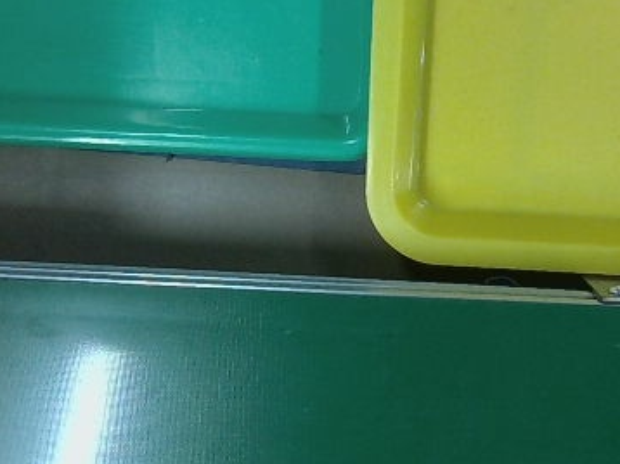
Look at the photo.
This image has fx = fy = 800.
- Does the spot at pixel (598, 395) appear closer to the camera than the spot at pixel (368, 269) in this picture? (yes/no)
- yes
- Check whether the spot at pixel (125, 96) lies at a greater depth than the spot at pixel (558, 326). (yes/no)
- yes
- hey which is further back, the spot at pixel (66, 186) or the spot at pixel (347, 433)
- Looking at the spot at pixel (66, 186) and the spot at pixel (347, 433), the one further back is the spot at pixel (66, 186).
